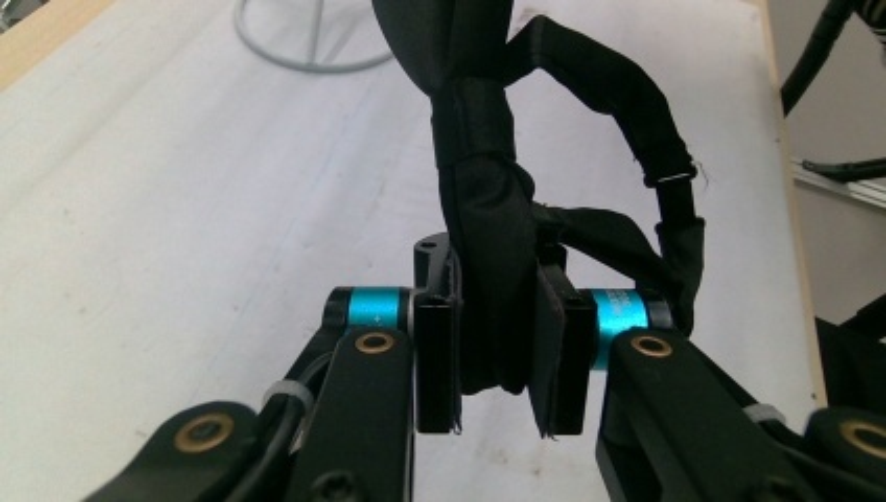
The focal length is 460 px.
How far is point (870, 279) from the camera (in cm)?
113.6
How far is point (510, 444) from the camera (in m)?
0.212
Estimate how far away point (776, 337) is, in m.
0.259
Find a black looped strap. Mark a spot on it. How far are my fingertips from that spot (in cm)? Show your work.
Where the fingertips would meet: at (481, 280), depth ≈ 11.4 cm
Black looped strap: at (471, 120), depth ≈ 7.8 cm
Ahead = object depth − fingertip depth = 7.8 − 11.4 = -3.6 cm
Right of the fingertips ≈ -0.5 cm
Down from the fingertips ≈ -3.0 cm
Straight-line distance = √(ahead² + right² + down²) = √((-3.6)² + (-0.5)² + (-3.0)²) = 4.7 cm
